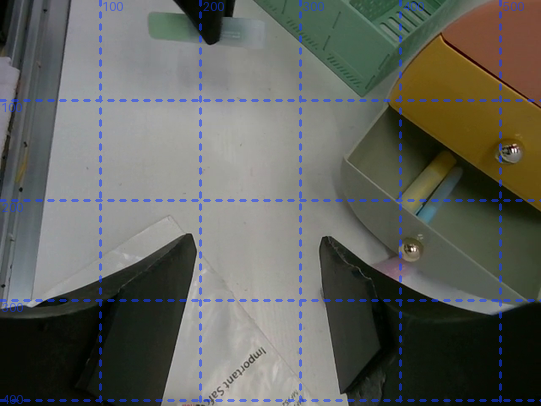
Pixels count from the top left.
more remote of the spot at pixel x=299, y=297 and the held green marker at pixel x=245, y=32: spot at pixel x=299, y=297
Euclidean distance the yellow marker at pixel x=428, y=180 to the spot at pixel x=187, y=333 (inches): 12.1
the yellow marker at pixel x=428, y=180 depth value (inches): 15.0
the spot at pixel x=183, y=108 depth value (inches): 15.4
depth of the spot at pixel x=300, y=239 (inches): 14.3
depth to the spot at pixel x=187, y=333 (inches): 11.8
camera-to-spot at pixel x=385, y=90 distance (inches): 18.6
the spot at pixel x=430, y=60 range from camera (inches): 11.0
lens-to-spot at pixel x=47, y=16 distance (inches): 15.8
